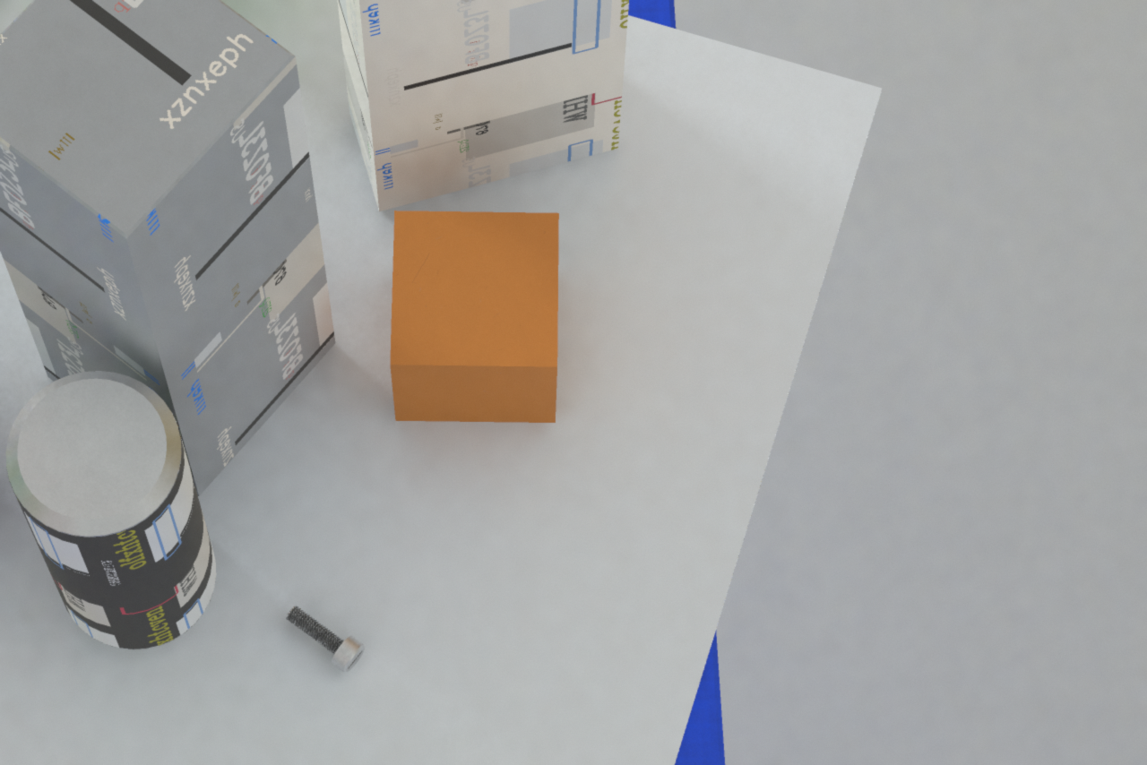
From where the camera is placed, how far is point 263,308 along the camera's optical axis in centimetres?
105.8

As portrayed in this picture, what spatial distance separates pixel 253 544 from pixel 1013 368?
2.969 feet

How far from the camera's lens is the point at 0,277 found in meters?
1.158

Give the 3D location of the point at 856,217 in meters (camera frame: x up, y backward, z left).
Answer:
(0.099, -1.981, -0.170)

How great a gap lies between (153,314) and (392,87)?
144 millimetres

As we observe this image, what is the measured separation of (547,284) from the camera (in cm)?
110.1

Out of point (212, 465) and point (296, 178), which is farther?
point (212, 465)

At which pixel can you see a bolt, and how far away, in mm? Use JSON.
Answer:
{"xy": [328, 640], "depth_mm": 1106}

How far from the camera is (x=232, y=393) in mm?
1088

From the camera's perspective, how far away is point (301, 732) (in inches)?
43.42

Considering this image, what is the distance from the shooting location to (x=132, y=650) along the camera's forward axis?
3.647 ft

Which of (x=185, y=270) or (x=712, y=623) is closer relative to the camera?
(x=185, y=270)

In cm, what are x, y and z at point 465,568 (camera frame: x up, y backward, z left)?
(-6.3, -112.4, 3.7)

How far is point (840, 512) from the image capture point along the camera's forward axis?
191.6 centimetres

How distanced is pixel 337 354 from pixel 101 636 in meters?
0.131

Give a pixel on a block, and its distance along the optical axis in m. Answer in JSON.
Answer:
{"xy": [475, 316], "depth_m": 1.096}

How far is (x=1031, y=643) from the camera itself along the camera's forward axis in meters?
1.891

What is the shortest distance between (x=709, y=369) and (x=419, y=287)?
114 mm
